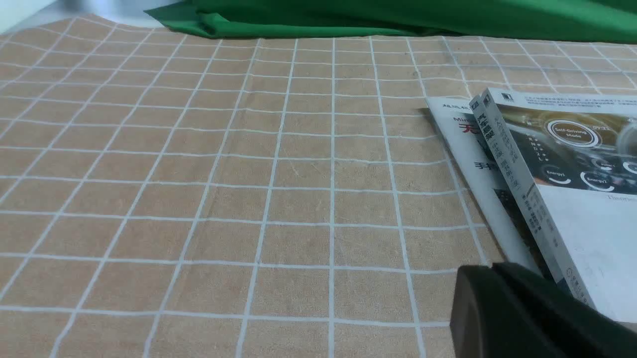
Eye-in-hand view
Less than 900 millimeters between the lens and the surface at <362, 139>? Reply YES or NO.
YES

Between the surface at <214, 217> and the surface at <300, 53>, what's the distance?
334 millimeters

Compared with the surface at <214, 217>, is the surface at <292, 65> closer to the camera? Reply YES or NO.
NO

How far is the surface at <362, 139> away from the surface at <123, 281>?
246 millimeters

